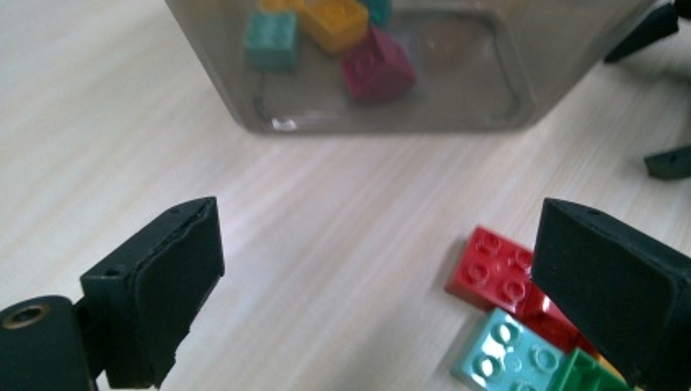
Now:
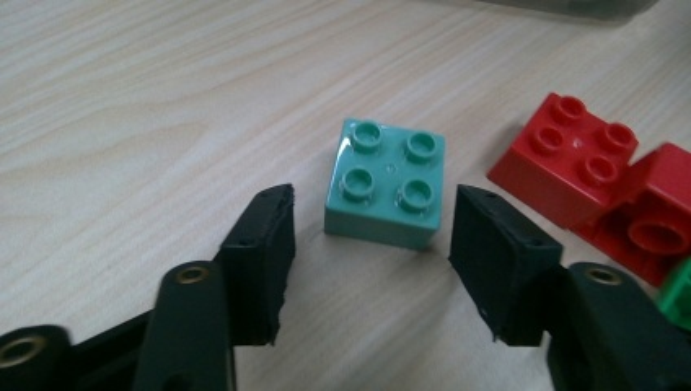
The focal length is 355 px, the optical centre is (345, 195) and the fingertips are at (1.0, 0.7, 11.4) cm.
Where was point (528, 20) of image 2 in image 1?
[458, 138]
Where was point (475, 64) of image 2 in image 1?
[424, 190]
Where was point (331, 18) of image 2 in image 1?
[310, 171]
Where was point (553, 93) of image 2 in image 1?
[478, 227]
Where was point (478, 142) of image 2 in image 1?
[434, 261]
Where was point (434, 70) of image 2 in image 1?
[394, 203]
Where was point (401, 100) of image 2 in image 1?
[374, 236]
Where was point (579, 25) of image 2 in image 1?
[497, 135]
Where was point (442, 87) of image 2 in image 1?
[402, 217]
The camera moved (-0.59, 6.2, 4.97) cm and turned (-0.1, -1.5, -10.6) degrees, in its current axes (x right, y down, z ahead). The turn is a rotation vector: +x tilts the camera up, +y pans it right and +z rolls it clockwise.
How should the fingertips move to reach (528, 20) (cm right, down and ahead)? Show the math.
Same point in image 1: (458, 138)
Lens distortion: small
Without the rotation = (458, 138) rotated by (0.1, 1.5, 10.6) degrees = (477, 160)
Parallax in y = 160 - 20 = 140 px
Pixels from centre = 160 - 195 = -35 px
Depth = (focal length × move down - pixels from centre × move ahead) / parallax = (355 × 6.2 - (-35) × 4.97) / 140 = (2201 - (-173.95)) / 140 = 2374.95 / 140 = 17.0 cm
Right of the camera = (x - centre x) × depth / focal length = (528 - 345) × 17.0 / 355 = 8.8 cm
Down from the camera = (y - centre y) × depth / focal length = (20 - 195) × 17.0 / 355 = -8.4 cm
From the fingertips = (right, down, depth) - fingertips = (8.8, -8.4, 17.0) - (1.0, 0.7, 11.4) = (7.8, -9.1, 5.6) cm
Between the fingers? no
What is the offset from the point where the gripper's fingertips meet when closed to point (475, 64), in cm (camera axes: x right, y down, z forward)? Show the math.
Same point in image 1: (424, 190)
Lens distortion: small
Without the rotation = (424, 190) rotated by (0.1, 1.5, 10.6) degrees = (433, 205)
Parallax in y = 205 - 64 = 141 px
Pixels from centre = 205 - 195 = 10 px
Depth = (focal length × move down - pixels from centre × move ahead) / parallax = (355 × 6.2 - 10 × 4.97) / 141 = (2201 - 49.7) / 141 = 2151.3 / 141 = 15.3 cm
Right of the camera = (x - centre x) × depth / focal length = (475 - 345) × 15.3 / 355 = 5.6 cm
Down from the camera = (y - centre y) × depth / focal length = (64 - 195) × 15.3 / 355 = -5.6 cm
From the fingertips = (right, down, depth) - fingertips = (5.6, -5.6, 15.3) - (1.0, 0.7, 11.4) = (4.6, -6.3, 3.9) cm
Between the fingers? no
